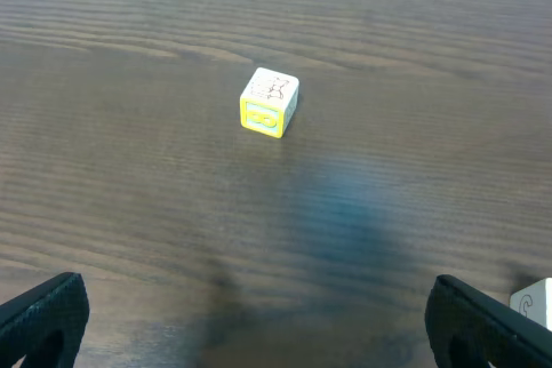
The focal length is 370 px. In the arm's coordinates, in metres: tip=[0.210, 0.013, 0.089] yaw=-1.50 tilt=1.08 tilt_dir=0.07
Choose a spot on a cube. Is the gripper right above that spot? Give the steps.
Cube: at (272, 87)
Where the gripper would land: (251, 356)
Offset right in the picture ≈ 0.013 m
Offset up in the picture ≈ 0.151 m
Picture right, in the arm's axes = (cos(yaw), sin(yaw)) = (cos(-1.50), sin(-1.50)) = (0.071, -0.997)
Picture up, in the arm's axes = (-sin(yaw), cos(yaw)) = (0.997, 0.071)
Move = offset right × picture right + offset up × picture up = 0.013 × (0.071, -0.997) + 0.151 × (0.997, 0.071) = (0.151, -0.002) m
New position = tip + move = (0.210, 0.013) + (0.151, -0.002) = (0.361, 0.011) m
Distance to move = √(0.151² + (-0.002)²) = 0.151 m
Lined up (within 0.02 m)? 0.151 ≥ 0.02, so no
